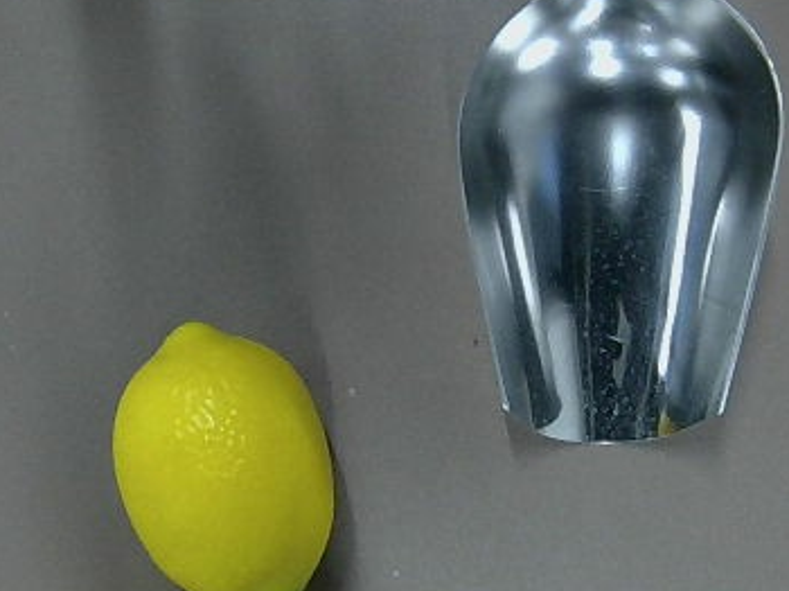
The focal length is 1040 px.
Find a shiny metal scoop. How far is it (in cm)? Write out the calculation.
Location: (623, 215)
Edge pixels: (464, 96), (780, 136)
Size in the image = √((780 - 464)² + (136 - 96)²) = 319 px
Physical size ≈ 9.6 cm
Distance = focal length × physical size / size in the image = 1040 × 9.6 / 319 = 31.3 cm
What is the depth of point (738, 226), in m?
0.321
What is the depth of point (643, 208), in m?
0.322
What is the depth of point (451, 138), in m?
0.357
